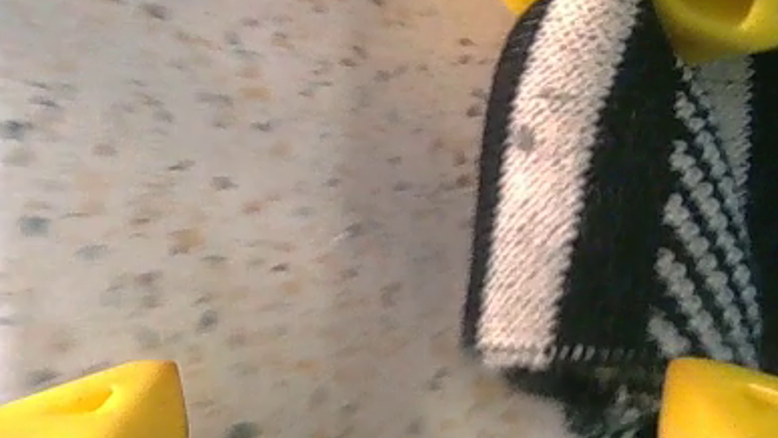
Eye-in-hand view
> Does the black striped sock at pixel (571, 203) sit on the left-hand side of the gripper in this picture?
no
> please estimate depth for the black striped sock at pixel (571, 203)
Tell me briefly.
The depth is 10.0 cm.
